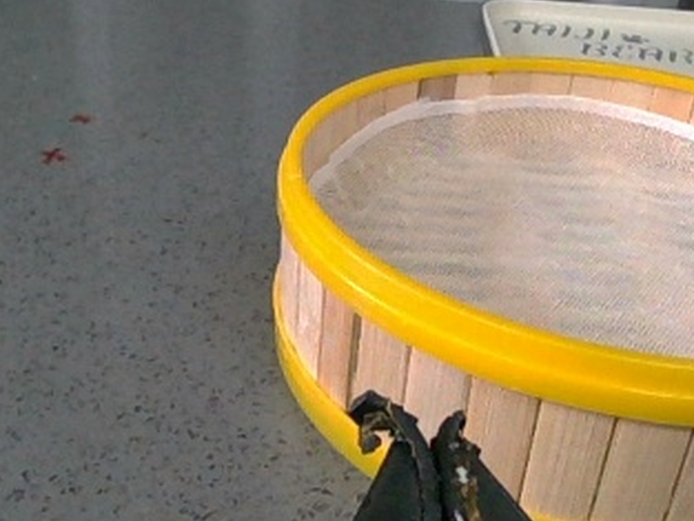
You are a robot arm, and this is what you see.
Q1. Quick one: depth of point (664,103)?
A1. 37.1 centimeters.

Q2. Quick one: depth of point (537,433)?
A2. 21.0 centimeters.

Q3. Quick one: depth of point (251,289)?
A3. 33.4 centimeters.

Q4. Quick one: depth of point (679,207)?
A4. 34.8 centimeters.

